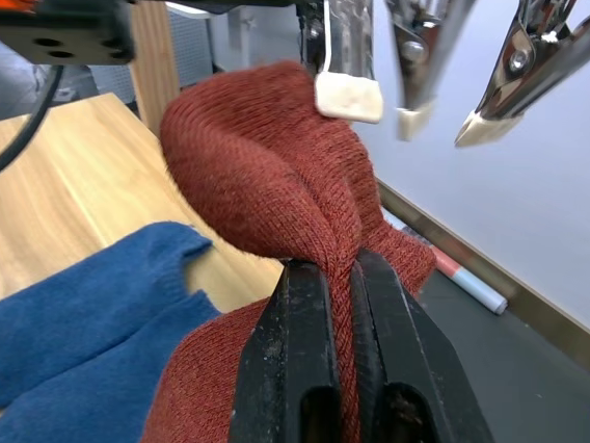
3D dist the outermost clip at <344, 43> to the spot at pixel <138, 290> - 23.1 cm
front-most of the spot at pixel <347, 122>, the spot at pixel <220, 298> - The spot at pixel <347, 122>
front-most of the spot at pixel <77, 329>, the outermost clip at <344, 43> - The outermost clip at <344, 43>
